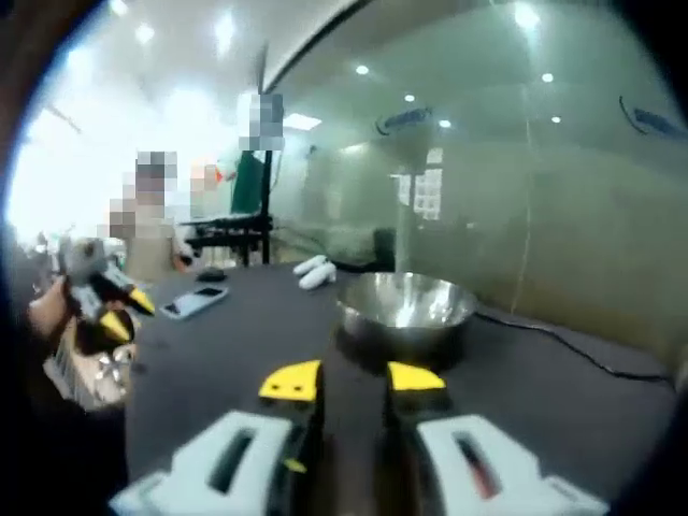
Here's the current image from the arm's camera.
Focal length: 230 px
**Find the distance between the bowl located at (x=407, y=304) and the camera. (in cm)**
36.7 cm.

**the depth at the phone located at (x=196, y=300)? (in cm)**
40.5 cm.

**Let me know how far beyond the point at (x=284, y=362) the point at (x=318, y=284) sits along the viewing direction. (in cm)**
30.3 cm.

**How far does the point at (x=457, y=357) lie from the point of view of this shot? (in cm)**
29.4 cm.

**Need depth of the point at (x=472, y=141) from the camera. (in cm)**
48.0 cm.

